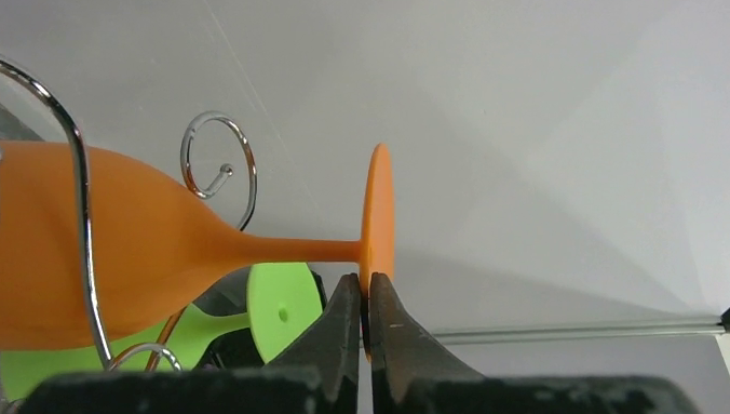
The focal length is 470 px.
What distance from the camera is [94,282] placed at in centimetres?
14.4

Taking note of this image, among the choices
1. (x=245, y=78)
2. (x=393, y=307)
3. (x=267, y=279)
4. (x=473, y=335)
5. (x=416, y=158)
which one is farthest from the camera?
(x=473, y=335)

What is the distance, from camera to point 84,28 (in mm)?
437

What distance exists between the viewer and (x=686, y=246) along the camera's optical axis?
0.715 meters

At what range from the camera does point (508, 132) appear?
531 mm

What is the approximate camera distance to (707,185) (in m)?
0.594

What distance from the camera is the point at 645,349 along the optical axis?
923 millimetres

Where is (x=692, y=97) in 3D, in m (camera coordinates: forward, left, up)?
(0.480, -0.343, 0.114)

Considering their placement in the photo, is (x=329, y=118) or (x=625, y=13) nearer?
(x=625, y=13)

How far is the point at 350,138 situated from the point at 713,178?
0.466m

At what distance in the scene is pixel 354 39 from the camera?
17.28 inches

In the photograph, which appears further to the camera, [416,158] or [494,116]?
[416,158]

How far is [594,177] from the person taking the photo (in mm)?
590

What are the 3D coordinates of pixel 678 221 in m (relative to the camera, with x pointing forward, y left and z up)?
(0.659, -0.454, -0.020)

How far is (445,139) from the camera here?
0.546m

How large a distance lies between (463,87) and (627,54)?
156 mm

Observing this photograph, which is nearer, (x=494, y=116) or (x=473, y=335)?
(x=494, y=116)

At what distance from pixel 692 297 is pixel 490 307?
1.225ft

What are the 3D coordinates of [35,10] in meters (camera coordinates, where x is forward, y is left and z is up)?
(0.423, 0.293, 0.174)

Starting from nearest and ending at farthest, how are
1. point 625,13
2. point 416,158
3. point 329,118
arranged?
point 625,13, point 329,118, point 416,158

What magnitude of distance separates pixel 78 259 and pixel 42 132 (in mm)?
463

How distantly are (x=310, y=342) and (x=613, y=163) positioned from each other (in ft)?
1.905

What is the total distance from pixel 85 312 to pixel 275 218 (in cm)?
55.2
